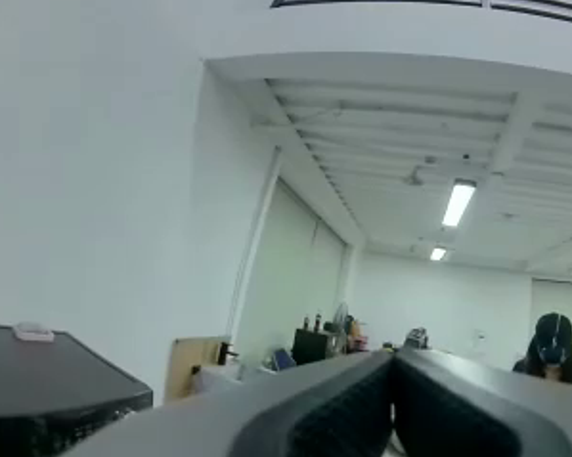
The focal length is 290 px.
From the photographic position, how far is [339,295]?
5364mm

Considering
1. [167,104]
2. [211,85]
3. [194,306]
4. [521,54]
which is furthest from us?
[194,306]

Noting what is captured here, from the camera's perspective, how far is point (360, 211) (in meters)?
4.285

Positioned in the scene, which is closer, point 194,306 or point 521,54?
point 521,54

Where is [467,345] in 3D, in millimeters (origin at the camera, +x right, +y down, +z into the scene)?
(3451, 2451, 4788)

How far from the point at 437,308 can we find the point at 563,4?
550.2cm

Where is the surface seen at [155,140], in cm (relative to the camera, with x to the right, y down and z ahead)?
(-68.4, -43.5, 150.0)

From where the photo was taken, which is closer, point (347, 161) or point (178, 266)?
point (178, 266)

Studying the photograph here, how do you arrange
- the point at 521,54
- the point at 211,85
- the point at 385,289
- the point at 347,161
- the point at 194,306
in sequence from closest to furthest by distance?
the point at 521,54
the point at 211,85
the point at 194,306
the point at 347,161
the point at 385,289

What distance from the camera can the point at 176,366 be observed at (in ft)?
5.910

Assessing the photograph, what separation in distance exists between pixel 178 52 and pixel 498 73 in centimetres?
163.0

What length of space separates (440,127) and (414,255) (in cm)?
436.6

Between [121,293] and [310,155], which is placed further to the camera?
[310,155]

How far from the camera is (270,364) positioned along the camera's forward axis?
2930 mm

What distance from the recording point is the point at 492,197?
2572mm

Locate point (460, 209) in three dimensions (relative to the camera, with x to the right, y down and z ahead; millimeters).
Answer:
(1594, -171, 2345)

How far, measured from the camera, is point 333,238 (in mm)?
4913

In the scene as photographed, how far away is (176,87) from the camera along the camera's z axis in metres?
1.527

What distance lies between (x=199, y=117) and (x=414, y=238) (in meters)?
4.336

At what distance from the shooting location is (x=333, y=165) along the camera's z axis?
3036 mm

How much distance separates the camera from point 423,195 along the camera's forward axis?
307.7cm

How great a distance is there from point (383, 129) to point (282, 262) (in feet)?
6.109

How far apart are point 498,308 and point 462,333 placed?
3.112 ft
